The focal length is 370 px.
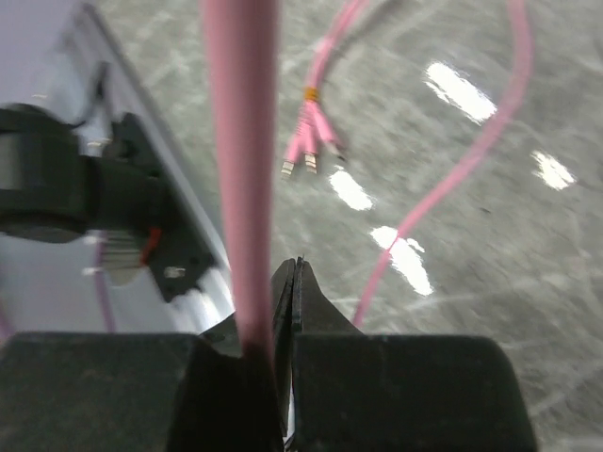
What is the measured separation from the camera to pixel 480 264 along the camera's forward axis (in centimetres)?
20.9

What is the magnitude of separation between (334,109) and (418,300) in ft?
0.469

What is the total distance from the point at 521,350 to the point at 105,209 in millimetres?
307

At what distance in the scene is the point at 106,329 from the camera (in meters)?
0.388

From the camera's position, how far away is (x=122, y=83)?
0.407 metres

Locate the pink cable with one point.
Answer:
(243, 169)

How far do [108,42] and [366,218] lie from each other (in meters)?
0.389

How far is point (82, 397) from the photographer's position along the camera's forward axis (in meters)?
0.030

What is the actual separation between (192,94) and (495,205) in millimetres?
278

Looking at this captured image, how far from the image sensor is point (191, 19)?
35.4 cm

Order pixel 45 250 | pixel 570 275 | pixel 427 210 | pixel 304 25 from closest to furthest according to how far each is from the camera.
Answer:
1. pixel 570 275
2. pixel 427 210
3. pixel 304 25
4. pixel 45 250

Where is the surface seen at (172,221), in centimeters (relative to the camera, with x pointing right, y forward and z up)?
(-12.3, 33.5, 0.2)

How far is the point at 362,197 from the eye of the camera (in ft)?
0.817

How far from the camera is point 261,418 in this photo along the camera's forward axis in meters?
0.063

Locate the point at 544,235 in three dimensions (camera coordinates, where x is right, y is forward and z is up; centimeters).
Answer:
(12.4, 19.3, -0.6)

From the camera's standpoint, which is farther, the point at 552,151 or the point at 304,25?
the point at 304,25

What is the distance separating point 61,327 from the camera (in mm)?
437

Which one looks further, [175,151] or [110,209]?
[175,151]
